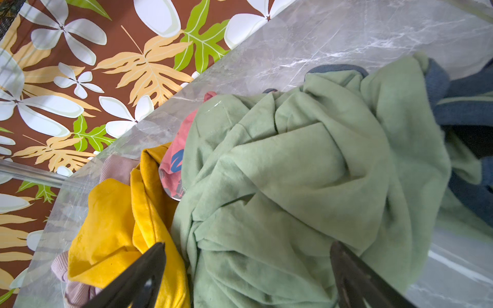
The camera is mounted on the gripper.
With respect to the fingers, the green garment at <293, 173> is located on the right.
Along the tool axis, the green garment at <293, 173> sits beyond the tool tip by 4.7 centimetres.
